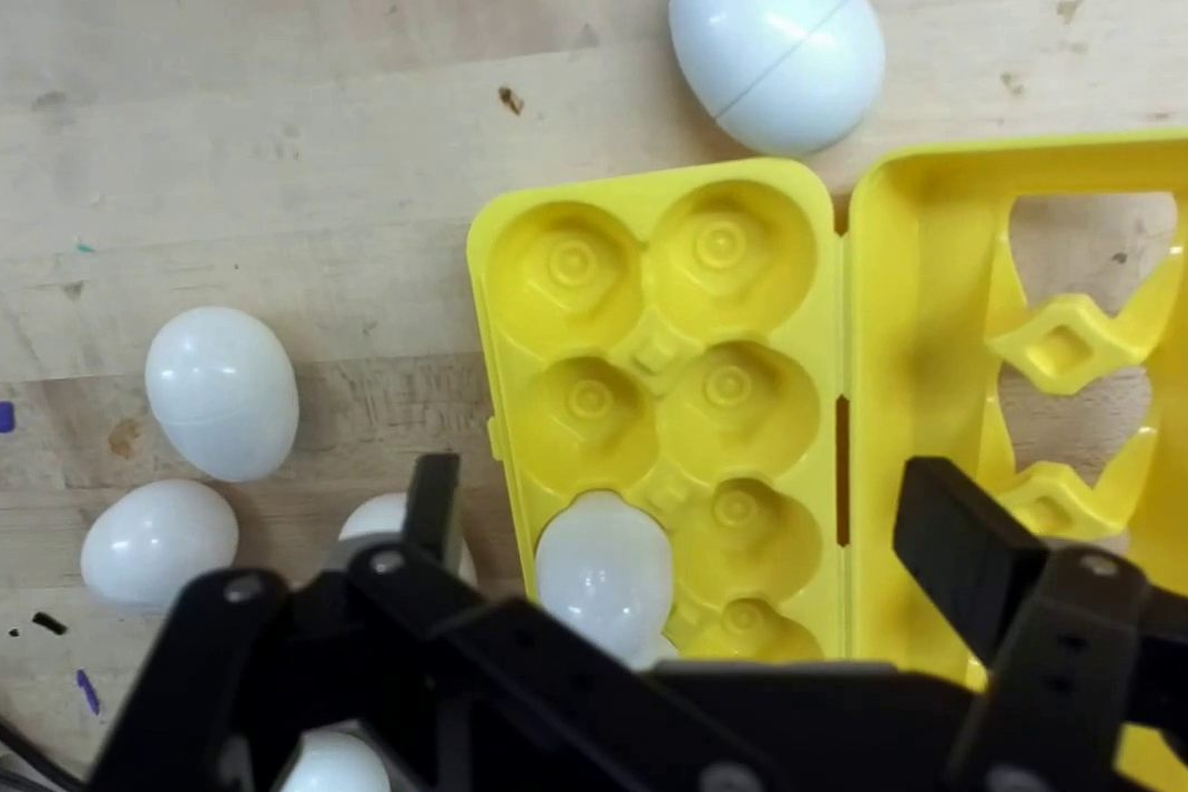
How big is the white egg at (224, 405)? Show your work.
Physical size ≈ 5.9 cm
Opposite edges: (207, 307), (237, 481)
Apparent size = √((237 - 207)² + (481 - 307)²) = 177 px
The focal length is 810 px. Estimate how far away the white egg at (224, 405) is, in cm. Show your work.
Depth = focal length · physical size / apparent size = 810 · 5.9 / 177 = 27.0 cm
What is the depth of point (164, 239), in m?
0.28
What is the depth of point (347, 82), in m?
0.25
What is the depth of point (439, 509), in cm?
13.3
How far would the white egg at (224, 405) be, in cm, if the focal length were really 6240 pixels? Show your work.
Depth = focal length · physical size / apparent size = 6240 · 5.9 / 177 = 208.0 cm
